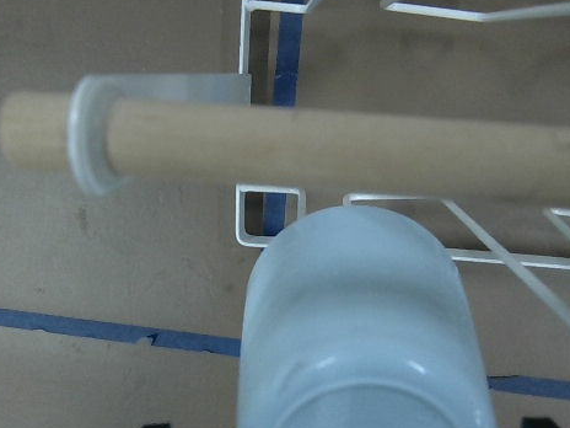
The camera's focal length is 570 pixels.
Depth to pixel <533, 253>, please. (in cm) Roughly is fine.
Around 26 centimeters.
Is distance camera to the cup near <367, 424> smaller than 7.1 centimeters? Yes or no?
No.
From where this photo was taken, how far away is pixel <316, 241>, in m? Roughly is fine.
Around 0.16 meters.
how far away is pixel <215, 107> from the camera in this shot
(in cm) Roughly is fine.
Around 9 centimeters.
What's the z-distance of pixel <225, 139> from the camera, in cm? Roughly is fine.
Around 9 centimeters.
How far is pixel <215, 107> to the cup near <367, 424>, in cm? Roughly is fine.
Around 7 centimeters.
